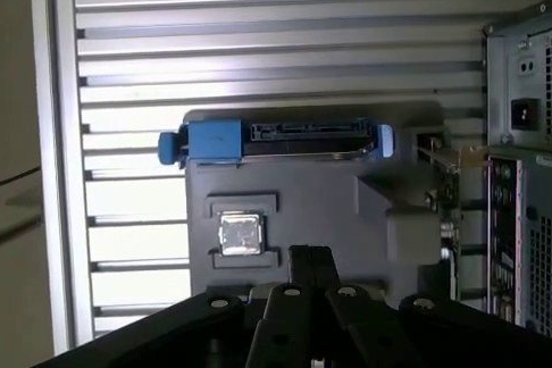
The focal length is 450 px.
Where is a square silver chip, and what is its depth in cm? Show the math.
Pixel: (240, 228)
Endpoints: (219, 233), (262, 233)
Span in pixels = 262 - 219 = 43 px
Real span ≈ 3.5 cm
Distance = focal length * real span / span in pixels = 450 * 3.5 / 43 = 36.6 cm
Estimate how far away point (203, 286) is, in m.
0.38
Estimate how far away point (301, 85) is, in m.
0.38
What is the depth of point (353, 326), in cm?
9.5
